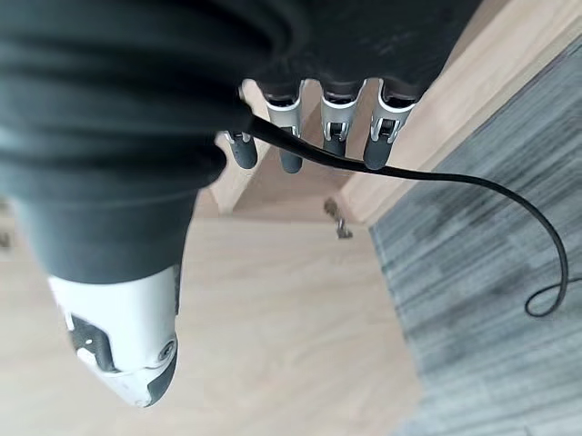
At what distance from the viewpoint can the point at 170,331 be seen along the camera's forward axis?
0.233 feet

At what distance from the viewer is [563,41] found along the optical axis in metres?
0.44

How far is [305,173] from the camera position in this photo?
674 mm

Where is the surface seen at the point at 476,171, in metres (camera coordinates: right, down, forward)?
(0.410, -0.122, 0.587)

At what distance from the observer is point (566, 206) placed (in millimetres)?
488

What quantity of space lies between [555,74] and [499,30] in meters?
0.12

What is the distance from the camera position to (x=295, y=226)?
56.6 centimetres

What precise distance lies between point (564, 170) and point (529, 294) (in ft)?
0.74

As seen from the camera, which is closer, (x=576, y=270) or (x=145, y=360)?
(x=145, y=360)

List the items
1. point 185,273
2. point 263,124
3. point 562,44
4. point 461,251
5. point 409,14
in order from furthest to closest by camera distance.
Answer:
point 461,251 → point 562,44 → point 185,273 → point 263,124 → point 409,14

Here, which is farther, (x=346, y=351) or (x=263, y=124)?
(x=346, y=351)

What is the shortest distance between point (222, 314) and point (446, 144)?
1.744ft

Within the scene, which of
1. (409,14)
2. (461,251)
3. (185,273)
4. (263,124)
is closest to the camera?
(409,14)

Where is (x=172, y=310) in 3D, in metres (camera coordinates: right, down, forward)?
(-0.025, 0.019, 0.069)

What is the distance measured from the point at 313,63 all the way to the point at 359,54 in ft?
0.04

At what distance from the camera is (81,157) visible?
0.149 feet

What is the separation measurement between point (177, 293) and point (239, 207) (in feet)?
1.34

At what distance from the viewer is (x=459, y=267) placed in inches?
24.00

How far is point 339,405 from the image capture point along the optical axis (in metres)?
0.47

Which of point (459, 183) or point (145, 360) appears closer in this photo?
point (145, 360)

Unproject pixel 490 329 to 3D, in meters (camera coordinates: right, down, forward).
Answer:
(0.428, 0.195, 0.570)

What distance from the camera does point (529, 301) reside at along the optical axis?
0.53 meters

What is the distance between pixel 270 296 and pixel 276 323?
0.04m
